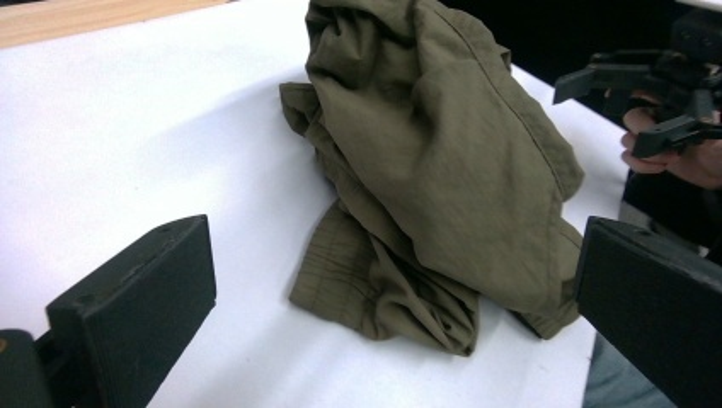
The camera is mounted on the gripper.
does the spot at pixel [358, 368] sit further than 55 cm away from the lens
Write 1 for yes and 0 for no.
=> 0
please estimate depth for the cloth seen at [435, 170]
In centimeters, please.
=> around 18.0 cm
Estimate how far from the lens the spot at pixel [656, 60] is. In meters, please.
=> around 0.331 m
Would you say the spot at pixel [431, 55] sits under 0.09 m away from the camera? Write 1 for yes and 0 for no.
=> 0
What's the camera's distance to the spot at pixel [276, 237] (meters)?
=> around 0.267 m
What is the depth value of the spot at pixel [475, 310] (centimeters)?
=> around 21.9 cm
